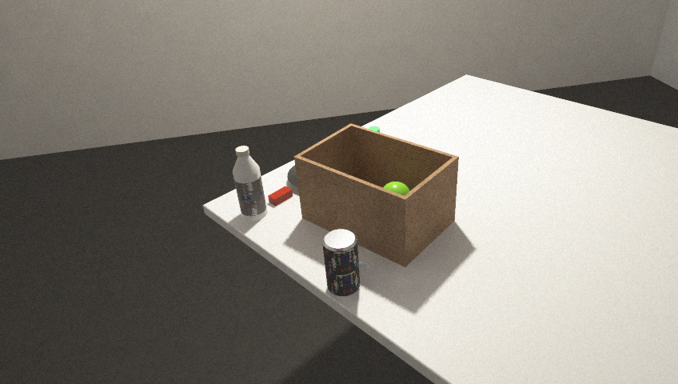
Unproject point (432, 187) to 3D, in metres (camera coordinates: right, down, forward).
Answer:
(0.190, -0.009, 1.055)

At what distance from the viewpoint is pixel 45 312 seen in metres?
2.210

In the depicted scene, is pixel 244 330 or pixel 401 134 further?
pixel 244 330

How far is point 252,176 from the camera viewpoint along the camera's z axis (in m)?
1.190

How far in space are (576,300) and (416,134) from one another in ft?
2.447

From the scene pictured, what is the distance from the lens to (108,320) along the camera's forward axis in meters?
2.145

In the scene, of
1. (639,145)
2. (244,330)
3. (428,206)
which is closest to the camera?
(428,206)

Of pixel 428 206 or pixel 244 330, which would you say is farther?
pixel 244 330

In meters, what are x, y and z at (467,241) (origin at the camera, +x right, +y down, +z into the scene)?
(0.281, 0.108, 1.134)

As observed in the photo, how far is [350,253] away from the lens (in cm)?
96.1

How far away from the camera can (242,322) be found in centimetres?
208.6

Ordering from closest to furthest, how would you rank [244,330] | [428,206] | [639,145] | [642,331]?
[642,331] < [428,206] < [639,145] < [244,330]

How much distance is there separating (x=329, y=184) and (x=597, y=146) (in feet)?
2.673

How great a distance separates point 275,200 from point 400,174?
1.038 feet

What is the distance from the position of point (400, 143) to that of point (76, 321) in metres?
1.695

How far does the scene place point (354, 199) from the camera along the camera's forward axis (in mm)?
1085

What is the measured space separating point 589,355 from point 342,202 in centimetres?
54.3

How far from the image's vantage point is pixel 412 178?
1211 millimetres

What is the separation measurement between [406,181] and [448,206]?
131 millimetres

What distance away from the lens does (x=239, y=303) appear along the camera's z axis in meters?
2.174

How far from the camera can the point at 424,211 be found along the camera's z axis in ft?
3.483

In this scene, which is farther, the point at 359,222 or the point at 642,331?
the point at 359,222

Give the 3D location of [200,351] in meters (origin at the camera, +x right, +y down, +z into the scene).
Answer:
(-0.529, 0.608, 1.973)
